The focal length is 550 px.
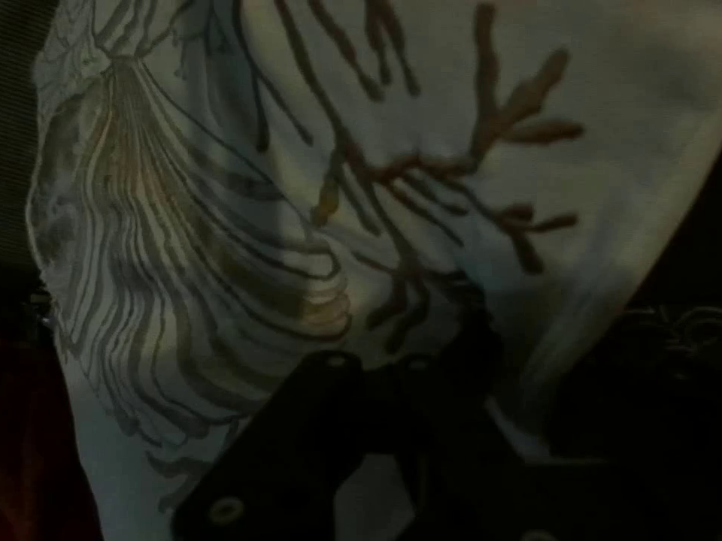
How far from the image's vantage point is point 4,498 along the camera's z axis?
0.646 meters

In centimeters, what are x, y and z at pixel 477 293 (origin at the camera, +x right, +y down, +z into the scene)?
(2.8, 0.6, 13.0)

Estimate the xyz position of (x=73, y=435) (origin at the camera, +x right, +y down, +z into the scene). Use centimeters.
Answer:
(-32.2, 18.6, 65.3)

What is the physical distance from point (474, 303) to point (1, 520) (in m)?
0.735

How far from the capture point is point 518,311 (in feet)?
0.401

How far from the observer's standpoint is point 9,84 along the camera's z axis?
580 mm

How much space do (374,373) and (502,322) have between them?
32 millimetres

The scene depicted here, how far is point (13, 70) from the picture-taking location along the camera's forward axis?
57.4 centimetres

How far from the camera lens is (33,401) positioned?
662 mm

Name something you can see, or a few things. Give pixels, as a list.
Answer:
- black pillow (705, 324)

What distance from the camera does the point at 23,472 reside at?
635 millimetres

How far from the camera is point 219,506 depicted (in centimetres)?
8.5

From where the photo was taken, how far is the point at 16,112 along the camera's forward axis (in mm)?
593
